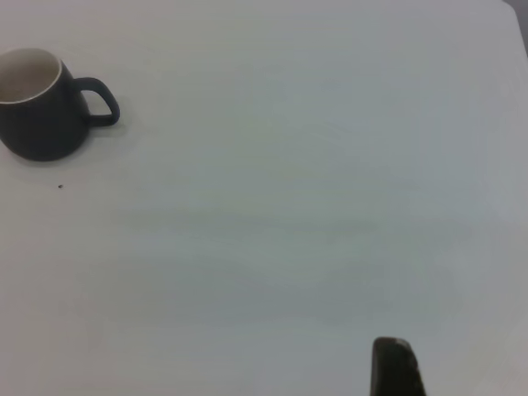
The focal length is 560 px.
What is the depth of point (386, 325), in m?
0.495
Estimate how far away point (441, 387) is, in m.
0.467
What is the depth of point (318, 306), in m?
0.506
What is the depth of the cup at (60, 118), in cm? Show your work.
Physical size ≈ 10.2 cm
Edge pixels: (60, 60), (60, 158)
Size in the image = 158 - 60 = 98 px
Depth = focal length * physical size / size in the image = 560 * 10.2 / 98 = 58.3 cm
